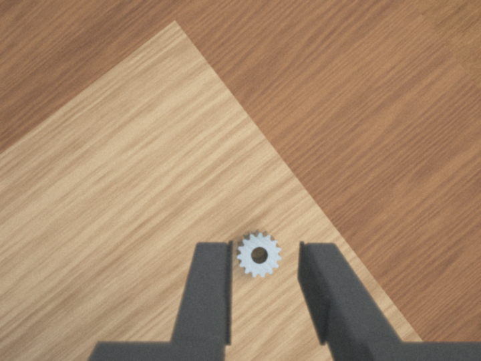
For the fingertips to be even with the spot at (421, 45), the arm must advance 14.3 centimeters.
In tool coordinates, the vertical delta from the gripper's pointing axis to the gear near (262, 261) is 5.4 centimeters down.
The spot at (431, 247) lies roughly 17.9 centimeters from the fingertips.
